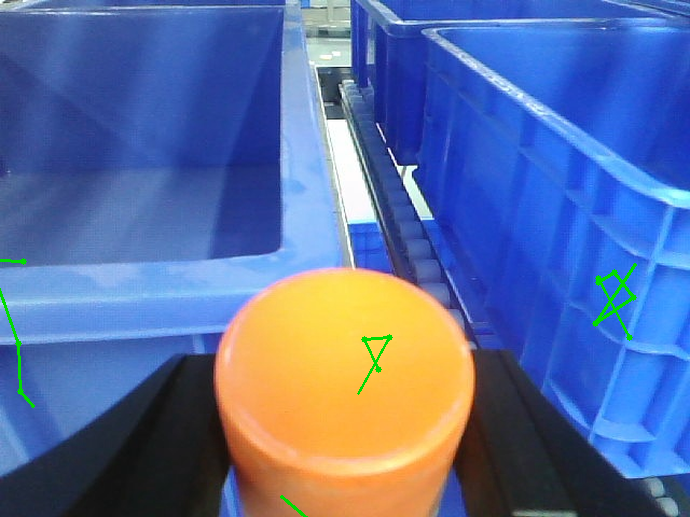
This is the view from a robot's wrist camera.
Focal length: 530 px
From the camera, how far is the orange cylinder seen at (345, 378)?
The orange cylinder seen at (345, 378) has a depth from the camera of 8.8 cm.
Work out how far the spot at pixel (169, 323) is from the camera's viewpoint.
The distance from the camera to the spot at pixel (169, 323) is 14.6 cm.
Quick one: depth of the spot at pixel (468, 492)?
Along the camera's viewing axis, the spot at pixel (468, 492) is 8.8 cm out.
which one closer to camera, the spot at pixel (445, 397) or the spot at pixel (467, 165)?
In the depth comparison of the spot at pixel (445, 397) and the spot at pixel (467, 165), the closer one is the spot at pixel (445, 397).
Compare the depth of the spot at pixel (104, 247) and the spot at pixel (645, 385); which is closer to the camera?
Between the spot at pixel (104, 247) and the spot at pixel (645, 385), the one closer to the camera is the spot at pixel (645, 385).
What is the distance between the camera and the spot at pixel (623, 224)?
The range from the camera to the spot at pixel (623, 224) is 23.0 cm.
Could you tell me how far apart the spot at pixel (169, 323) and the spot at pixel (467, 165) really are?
Taking depth into account, the spot at pixel (169, 323) and the spot at pixel (467, 165) are 32.4 cm apart.
